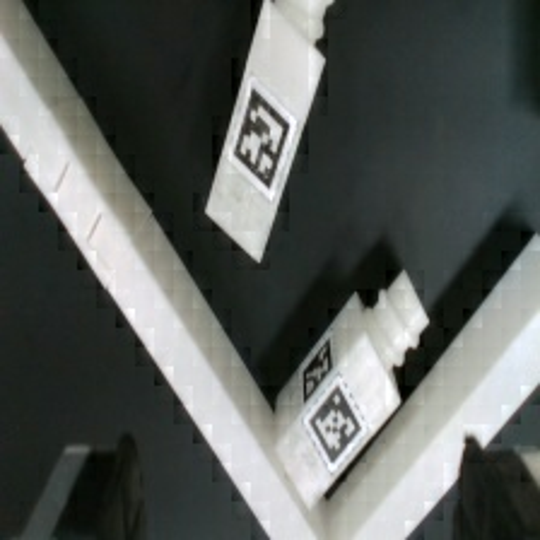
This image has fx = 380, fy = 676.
1. Where in the image can you see a rail? If something is missing from the image, reply "missing".
column 121, row 230
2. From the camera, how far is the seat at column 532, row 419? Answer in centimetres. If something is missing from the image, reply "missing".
missing
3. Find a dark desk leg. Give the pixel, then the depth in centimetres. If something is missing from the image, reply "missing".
missing
4. What is the depth value of the point at column 389, row 391? Answer in centimetres.
19.9 cm
5. Report the depth value at the corner leg at column 350, row 401. Answer in centimetres. If something is missing from the image, reply "missing".
20.1 cm
6. Point to any outer leg. If something is missing from the image, reply "missing".
column 271, row 136
